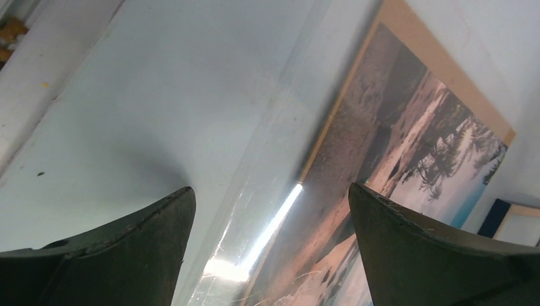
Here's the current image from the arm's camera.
**Question:** What depth does the camera see the point at (114,46) at? Tell me briefly.
**Answer:** Looks like 110 millimetres.

**Question:** What depth does the camera see the point at (363,270) at? Tell me briefly.
**Answer:** Looks like 273 millimetres.

**Question:** What depth does the camera see the point at (135,227) at? Tell me briefly.
**Answer:** Looks like 85 millimetres.

**Question:** What depth does the camera see the point at (70,123) at? Tell me briefly.
**Answer:** Looks like 112 millimetres.

**Question:** What depth does the camera see the point at (104,176) at? Tell me briefly.
**Answer:** Looks like 125 millimetres.

**Question:** What depth does the camera see the point at (323,221) at? Tell me briefly.
**Answer:** Looks like 214 millimetres.

**Question:** The point at (261,119): more than 62 millimetres from the lens or not? (Y/N)
**Answer:** Y

